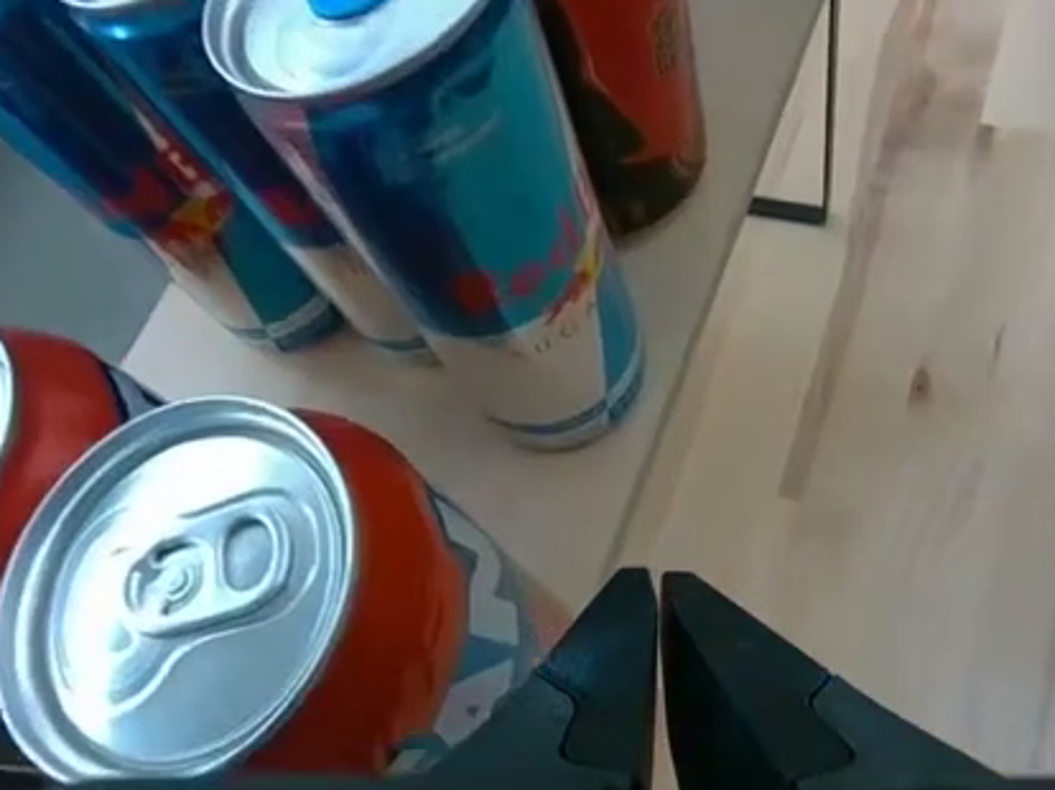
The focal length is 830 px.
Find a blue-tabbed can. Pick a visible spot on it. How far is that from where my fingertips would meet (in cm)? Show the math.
Where the fingertips would meet: pixel (657, 605), depth ~ 11.0 cm
Blue-tabbed can: pixel (396, 85), depth ~ 12.3 cm
Ahead = object depth - fingertip depth = 12.3 - 11.0 = 1.3 cm
Right of the fingertips ~ -3.8 cm
Down from the fingertips ~ -7.5 cm
Straight-line distance = sqrt(ahead**2 + right**2 + down**2) = sqrt(1.3**2 + (-3.8)**2 + (-7.5)**2) = 8.5 cm
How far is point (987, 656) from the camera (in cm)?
32.3
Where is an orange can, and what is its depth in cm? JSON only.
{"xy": [271, 617], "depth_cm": 10.4}
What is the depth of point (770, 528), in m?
0.364
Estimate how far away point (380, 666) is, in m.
0.107
